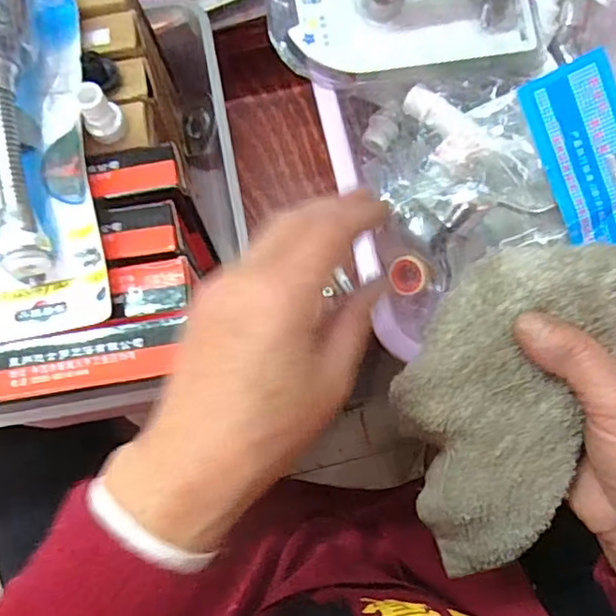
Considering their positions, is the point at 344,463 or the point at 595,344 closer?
the point at 595,344

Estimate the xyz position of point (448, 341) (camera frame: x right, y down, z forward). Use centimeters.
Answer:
(6.6, 1.6, 27.3)

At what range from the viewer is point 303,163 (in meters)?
0.48

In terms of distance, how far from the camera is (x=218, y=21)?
1.521 feet

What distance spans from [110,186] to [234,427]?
19.0 centimetres

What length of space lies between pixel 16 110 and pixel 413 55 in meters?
0.25

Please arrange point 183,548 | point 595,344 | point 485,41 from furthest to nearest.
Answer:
point 485,41 > point 595,344 > point 183,548

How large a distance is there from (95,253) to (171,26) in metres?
0.21

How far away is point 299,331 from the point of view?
22.4cm

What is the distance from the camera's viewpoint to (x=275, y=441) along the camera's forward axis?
22.5 cm

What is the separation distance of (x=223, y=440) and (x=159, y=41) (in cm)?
33.7

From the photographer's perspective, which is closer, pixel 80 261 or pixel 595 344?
pixel 595 344

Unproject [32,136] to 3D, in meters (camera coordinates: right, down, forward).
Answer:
(-0.155, -0.094, 0.347)

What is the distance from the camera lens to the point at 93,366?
0.31 meters

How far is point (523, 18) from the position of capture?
407 millimetres

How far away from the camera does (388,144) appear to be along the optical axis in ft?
1.42

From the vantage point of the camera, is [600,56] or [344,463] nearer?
[600,56]

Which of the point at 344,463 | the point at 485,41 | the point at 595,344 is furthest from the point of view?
the point at 344,463

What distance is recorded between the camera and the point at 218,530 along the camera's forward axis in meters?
0.23

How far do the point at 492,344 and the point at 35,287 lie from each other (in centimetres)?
24.1

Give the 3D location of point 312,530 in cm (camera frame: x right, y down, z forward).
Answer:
(0.4, 21.4, 54.6)

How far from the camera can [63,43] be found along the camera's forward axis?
370 mm

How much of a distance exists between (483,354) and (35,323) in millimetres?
232
